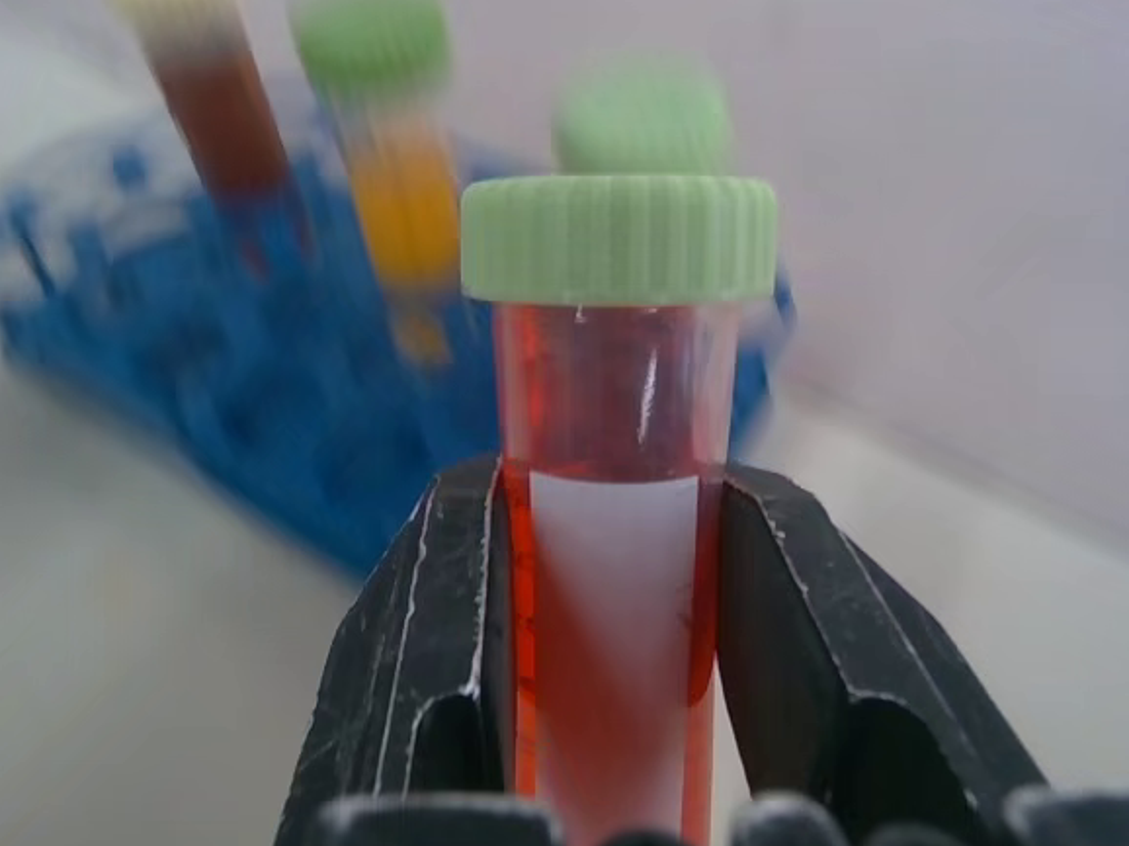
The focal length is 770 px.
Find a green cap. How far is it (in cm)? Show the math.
Location: (653, 239)
Edges: (461, 240), (774, 240)
Size in pixels = 774 - 461 = 313 px
Actual size ~ 3.2 cm
Depth = focal length * actual size / size in pixels = 770 * 3.2 / 313 = 7.9 cm
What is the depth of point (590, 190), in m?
0.07
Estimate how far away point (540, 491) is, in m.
0.08
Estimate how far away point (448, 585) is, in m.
0.07
